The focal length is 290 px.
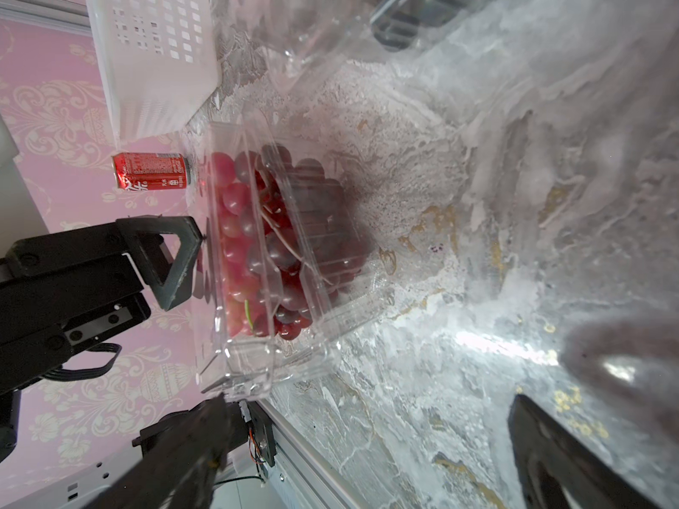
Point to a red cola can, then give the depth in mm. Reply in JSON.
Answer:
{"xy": [150, 176], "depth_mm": 564}

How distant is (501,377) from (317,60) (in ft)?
0.667

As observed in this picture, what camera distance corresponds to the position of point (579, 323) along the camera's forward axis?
92 millimetres

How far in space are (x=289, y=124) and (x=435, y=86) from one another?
0.144 m

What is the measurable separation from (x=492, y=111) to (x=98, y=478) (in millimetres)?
554

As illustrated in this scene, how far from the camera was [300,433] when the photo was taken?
34.0cm

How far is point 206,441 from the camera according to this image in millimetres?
90

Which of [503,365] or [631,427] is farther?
[503,365]

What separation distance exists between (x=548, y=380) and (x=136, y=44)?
0.392 metres

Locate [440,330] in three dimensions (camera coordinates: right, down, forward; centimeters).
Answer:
(5.2, 3.6, 14.3)

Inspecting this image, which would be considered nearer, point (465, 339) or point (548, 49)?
point (548, 49)

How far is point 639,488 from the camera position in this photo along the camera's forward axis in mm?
86

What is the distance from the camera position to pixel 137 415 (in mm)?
692

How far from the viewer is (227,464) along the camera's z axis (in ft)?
1.588

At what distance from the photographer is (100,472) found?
0.398m

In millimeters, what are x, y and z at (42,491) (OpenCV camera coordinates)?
(-350, 262, 377)

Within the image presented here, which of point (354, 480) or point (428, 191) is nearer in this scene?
point (428, 191)

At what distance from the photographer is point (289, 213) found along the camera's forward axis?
0.151m
